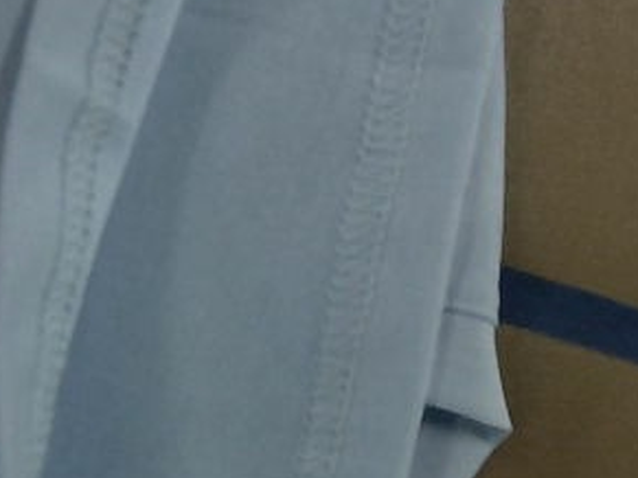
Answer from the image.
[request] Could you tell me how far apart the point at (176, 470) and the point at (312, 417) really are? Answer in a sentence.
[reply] They're about 1.0 in apart.
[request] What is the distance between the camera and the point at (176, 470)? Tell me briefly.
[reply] Around 6.6 in.
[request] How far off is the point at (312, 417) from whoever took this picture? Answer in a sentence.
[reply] The camera is 6.7 in from the point at (312, 417).
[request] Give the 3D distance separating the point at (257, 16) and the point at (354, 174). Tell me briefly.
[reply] 1.2 in or so.
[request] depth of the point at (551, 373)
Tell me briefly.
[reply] 7.1 in from the camera.
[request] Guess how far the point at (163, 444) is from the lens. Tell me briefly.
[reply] About 6.6 in.
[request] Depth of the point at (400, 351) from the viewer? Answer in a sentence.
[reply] It's roughly 6.8 in from the lens.
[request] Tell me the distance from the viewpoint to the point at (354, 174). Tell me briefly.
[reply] Looks like 6.9 in.
